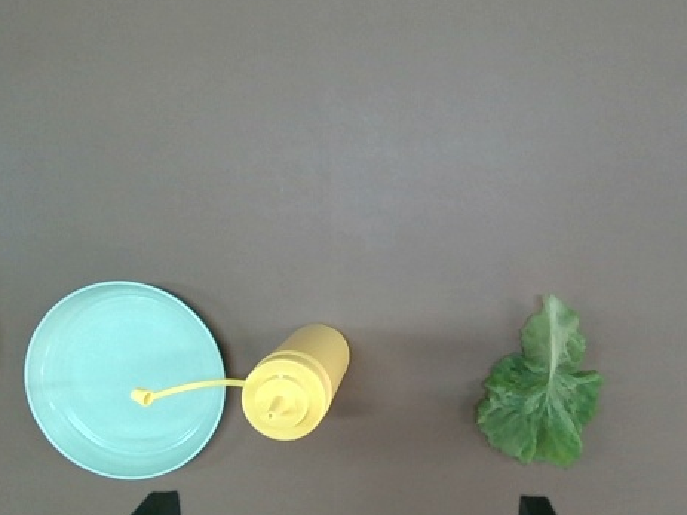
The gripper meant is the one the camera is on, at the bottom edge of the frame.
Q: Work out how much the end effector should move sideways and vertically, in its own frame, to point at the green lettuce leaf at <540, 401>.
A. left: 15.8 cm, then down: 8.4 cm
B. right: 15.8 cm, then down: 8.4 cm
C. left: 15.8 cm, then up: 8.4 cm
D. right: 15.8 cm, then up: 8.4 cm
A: B. right: 15.8 cm, then down: 8.4 cm
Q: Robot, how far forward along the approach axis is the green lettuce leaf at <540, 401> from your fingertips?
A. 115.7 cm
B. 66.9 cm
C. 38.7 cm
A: C. 38.7 cm
